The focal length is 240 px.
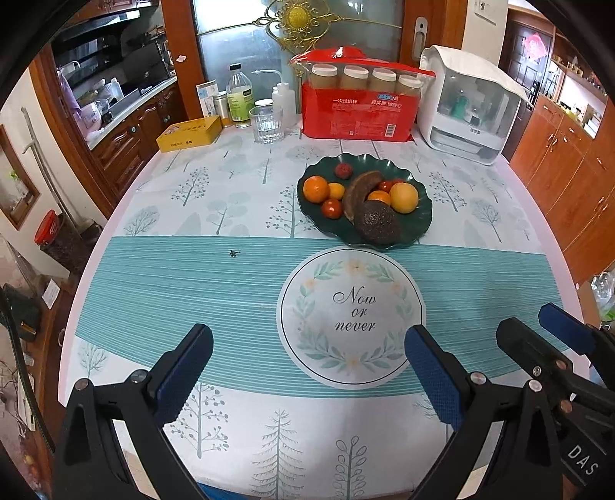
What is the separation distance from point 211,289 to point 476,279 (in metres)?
0.422

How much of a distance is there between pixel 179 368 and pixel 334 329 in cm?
23.5

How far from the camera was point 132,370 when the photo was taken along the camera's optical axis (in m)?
0.249

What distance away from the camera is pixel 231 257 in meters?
0.352

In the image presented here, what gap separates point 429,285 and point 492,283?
0.137 meters

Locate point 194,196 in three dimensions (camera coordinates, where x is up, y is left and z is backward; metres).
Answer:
(0.131, 0.227, -0.433)

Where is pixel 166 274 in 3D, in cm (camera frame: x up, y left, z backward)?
(-2.2, 22.8, -33.7)

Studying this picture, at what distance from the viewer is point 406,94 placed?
1.336 ft

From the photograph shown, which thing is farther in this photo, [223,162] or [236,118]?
[236,118]

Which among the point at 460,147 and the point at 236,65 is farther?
the point at 460,147

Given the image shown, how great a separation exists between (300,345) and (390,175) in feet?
1.188

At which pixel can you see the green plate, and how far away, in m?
(419,227), 0.352 m

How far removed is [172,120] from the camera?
1.504 metres

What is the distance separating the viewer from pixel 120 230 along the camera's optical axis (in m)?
0.397

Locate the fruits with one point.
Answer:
(361,196)

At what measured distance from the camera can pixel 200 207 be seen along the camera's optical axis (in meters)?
0.415

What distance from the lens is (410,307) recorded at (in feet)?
0.991

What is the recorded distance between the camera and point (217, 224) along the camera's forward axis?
38.8cm
